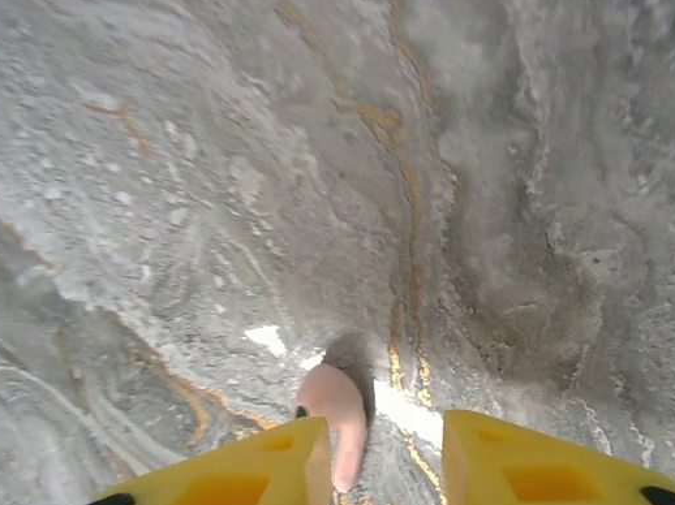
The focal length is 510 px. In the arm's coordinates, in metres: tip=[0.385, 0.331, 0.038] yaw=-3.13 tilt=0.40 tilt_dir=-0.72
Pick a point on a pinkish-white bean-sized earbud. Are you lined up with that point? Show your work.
Pinkish-white bean-sized earbud: at (327, 393)
Going straight down, the gripper lands at: (412, 387)
Error right in the picture ≈ -0.017 m
Error up in the picture ≈ -0.001 m
Picture right, in the arm's axes = (cos(yaw), sin(yaw)) = (cos(-3.13), sin(-3.13)) = (-1.000, -0.012)
Picture up, in the arm's axes = (-sin(yaw), cos(yaw)) = (0.012, -1.000)
Move = error right × picture right + error up × picture up = -0.017 × (-1.000, -0.012) + (-0.001) × (0.012, -1.000) = (0.017, 0.001) m
Goal = tip + move = (0.385, 0.331) + (0.017, 0.001) = (0.402, 0.332) m
Length of the move = √(0.017² + 0.001²) = 0.017 m
Lined up (within 0.02 m)? 0.017 < 0.02, so yes
